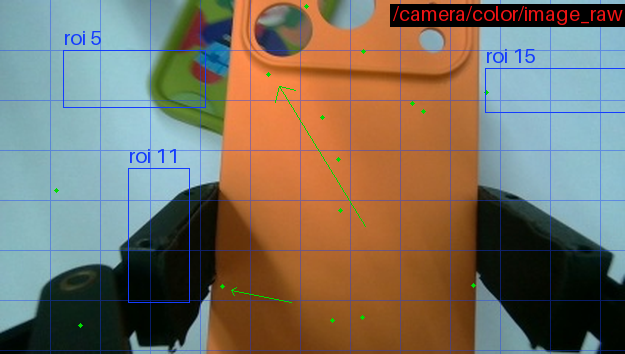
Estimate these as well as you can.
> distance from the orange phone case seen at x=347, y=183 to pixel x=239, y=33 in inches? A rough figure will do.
2
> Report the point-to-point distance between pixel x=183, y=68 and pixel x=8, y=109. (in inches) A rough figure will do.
4
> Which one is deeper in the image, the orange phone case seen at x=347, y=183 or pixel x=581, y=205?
pixel x=581, y=205
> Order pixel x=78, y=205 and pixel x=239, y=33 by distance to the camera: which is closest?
pixel x=239, y=33
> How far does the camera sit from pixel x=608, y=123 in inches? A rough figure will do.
7
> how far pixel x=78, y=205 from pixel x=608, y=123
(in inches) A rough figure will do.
11
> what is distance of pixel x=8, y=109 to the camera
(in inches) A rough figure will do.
7
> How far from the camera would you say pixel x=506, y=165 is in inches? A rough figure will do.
7
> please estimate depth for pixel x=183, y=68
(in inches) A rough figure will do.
6
